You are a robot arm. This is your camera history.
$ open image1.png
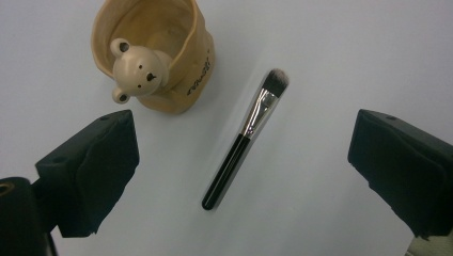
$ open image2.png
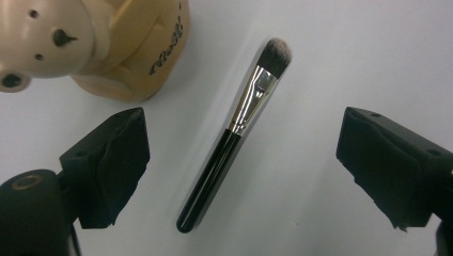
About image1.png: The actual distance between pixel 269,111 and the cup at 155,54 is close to 115 mm.
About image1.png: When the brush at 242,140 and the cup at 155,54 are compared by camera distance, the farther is the brush.
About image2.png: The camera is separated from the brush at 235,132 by 151 mm.
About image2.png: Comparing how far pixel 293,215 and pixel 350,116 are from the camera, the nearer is pixel 350,116.
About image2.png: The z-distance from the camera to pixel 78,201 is 65 mm.
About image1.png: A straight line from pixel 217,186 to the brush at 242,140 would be 46 mm long.
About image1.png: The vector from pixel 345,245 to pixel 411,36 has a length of 193 mm.
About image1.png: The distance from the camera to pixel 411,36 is 204 mm.
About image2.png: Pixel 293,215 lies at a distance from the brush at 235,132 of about 70 mm.
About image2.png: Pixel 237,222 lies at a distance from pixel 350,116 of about 105 mm.
